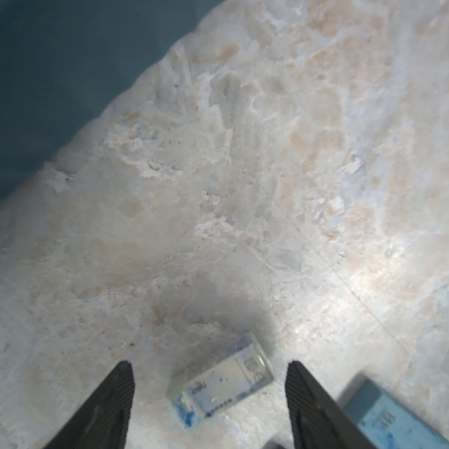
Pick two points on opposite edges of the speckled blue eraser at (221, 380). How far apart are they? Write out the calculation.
Actual span ≈ 4.3 cm
Opposite edges: (174, 407), (265, 355)
Span in the image = √((265 − 174)² + (407 − 355)²) = 105 px
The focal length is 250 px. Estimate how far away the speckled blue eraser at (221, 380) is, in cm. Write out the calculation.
Distance = focal length × actual span ÷ span in the image = 250 × 4.3 ÷ 105 = 10.2 cm
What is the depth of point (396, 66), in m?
0.10
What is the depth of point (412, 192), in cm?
10.4
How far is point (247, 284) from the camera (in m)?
0.11
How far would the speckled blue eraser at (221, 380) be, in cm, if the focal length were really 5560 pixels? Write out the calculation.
Distance = focal length × actual span ÷ span in the image = 5560 × 4.3 ÷ 105 = 227.7 cm
